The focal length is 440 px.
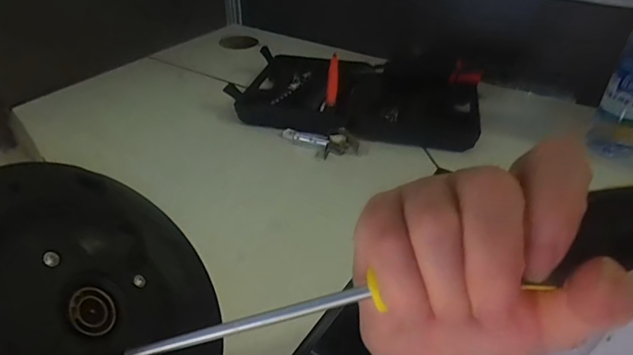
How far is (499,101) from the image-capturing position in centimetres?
70.2

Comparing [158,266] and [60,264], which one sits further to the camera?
[158,266]

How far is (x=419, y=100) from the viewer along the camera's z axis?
65.1 cm

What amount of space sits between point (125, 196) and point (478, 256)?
7.96 inches

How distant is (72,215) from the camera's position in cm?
22.1

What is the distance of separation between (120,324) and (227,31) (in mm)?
822

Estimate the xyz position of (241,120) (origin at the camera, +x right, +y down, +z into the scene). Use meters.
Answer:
(-0.105, -0.080, 0.641)

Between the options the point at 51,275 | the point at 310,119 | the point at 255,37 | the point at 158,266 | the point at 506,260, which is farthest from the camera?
the point at 255,37

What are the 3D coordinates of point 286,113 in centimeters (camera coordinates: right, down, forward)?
(-4.1, -8.9, 63.3)

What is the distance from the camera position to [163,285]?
24.7cm

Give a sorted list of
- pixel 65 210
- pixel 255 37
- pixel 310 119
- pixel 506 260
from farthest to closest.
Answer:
1. pixel 255 37
2. pixel 310 119
3. pixel 65 210
4. pixel 506 260

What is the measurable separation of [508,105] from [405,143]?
21.2cm

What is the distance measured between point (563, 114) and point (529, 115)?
54 millimetres

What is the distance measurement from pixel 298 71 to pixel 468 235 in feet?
2.126

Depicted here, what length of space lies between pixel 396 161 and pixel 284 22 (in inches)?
21.86

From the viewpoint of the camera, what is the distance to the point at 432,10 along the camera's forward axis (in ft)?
2.446

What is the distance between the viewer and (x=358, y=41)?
0.931m

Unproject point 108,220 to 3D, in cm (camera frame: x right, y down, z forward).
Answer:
(-11.2, 2.4, 23.9)

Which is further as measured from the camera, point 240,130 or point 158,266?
point 240,130

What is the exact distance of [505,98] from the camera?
2.333 ft

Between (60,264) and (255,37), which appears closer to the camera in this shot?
(60,264)

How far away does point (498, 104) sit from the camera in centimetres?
69.4

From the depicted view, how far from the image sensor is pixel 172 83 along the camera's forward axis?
74.8 centimetres
